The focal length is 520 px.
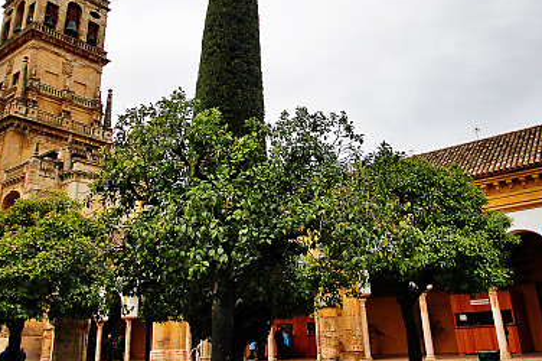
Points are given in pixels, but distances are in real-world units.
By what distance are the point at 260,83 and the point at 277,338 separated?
2356cm

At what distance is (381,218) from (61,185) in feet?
90.5

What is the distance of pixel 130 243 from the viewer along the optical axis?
411 inches

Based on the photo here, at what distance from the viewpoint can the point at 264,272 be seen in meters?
9.59

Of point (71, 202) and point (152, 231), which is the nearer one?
point (152, 231)

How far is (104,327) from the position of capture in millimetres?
34104

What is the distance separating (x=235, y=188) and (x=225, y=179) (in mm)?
210

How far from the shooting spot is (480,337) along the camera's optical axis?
83.4 feet

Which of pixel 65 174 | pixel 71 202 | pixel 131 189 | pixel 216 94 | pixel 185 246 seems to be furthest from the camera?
pixel 65 174

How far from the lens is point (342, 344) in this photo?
87.7ft

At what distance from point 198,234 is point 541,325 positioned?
22.8 metres

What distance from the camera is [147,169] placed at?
9358 millimetres

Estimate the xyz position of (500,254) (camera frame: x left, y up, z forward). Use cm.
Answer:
(-629, -194, 1455)

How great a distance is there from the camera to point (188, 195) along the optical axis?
8.52m

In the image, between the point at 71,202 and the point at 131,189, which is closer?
the point at 131,189

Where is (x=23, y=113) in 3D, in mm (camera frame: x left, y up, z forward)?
(16487, 4622, 34658)

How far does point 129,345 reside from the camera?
105 feet

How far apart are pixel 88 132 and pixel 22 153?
16.2 feet

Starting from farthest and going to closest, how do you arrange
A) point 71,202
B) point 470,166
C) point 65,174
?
point 65,174, point 470,166, point 71,202

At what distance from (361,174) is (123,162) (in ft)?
14.9

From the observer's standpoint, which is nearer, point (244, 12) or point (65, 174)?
point (244, 12)

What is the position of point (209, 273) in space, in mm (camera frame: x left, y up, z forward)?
(988, -1443, 8772)

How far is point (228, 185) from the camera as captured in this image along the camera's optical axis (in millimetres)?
8026
